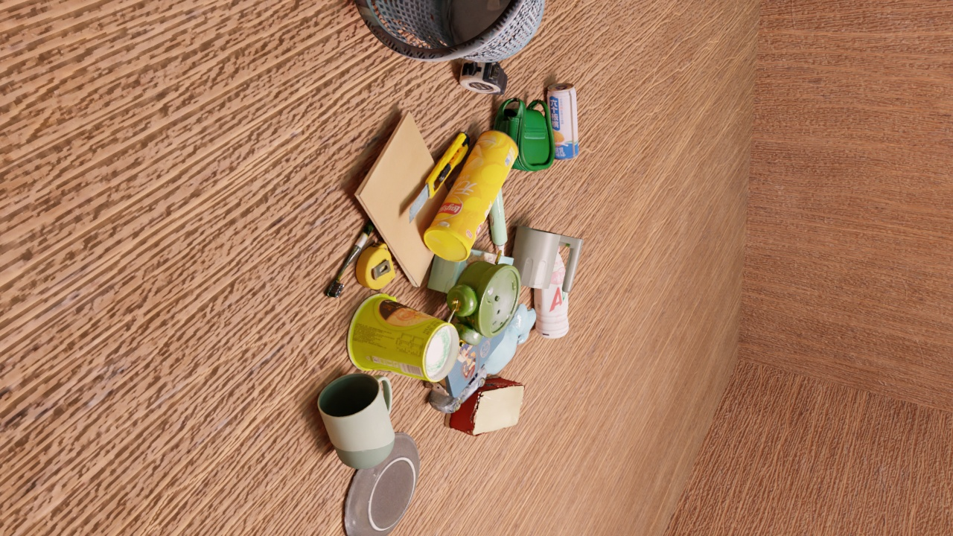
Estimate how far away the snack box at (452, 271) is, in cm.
110.7
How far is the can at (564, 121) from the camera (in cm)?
127.3
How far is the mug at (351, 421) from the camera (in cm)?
91.7
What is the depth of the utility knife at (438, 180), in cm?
98.7
